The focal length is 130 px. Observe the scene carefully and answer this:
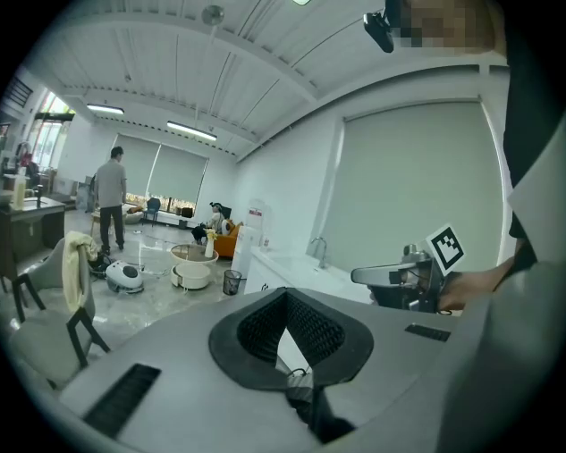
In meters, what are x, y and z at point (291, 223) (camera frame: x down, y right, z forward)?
(-0.035, 0.103, 1.716)

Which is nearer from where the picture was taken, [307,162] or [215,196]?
[307,162]

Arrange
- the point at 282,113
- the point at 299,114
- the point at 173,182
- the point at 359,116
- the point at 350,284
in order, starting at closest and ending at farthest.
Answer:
1. the point at 350,284
2. the point at 359,116
3. the point at 299,114
4. the point at 282,113
5. the point at 173,182

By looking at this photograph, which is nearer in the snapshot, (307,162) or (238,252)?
(307,162)

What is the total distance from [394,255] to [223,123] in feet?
12.234

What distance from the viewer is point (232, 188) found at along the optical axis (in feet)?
15.643

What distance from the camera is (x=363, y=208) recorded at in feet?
3.838

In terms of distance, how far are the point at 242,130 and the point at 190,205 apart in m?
3.153

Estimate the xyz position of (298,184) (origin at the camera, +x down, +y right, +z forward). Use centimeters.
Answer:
(-56.0, 20.2, 174.1)

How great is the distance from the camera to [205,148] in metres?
3.927

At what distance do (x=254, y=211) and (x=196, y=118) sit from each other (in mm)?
2408

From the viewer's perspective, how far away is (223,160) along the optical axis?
172.20 inches

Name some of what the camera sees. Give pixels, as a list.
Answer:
- person [110, 199]

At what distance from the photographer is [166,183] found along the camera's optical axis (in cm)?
358.0

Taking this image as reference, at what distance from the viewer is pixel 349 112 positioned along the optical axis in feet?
4.309

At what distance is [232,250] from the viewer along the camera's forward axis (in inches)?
105.54

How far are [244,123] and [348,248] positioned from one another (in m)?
3.221

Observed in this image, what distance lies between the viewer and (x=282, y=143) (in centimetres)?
233.7
